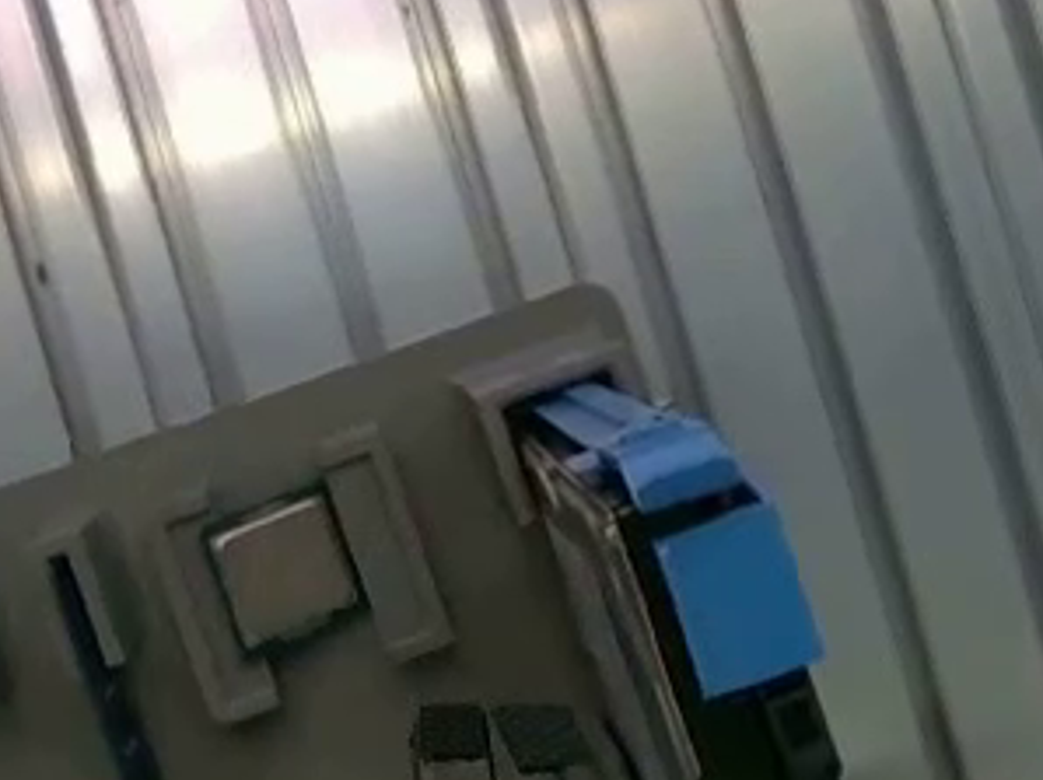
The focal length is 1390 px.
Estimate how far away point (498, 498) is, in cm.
36.7
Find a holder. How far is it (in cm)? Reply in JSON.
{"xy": [71, 585], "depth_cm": 34.3}
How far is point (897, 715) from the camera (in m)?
0.379
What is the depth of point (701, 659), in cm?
21.6
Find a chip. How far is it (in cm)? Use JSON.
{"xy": [299, 571], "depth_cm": 35.6}
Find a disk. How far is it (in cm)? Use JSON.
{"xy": [705, 564], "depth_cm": 21.8}
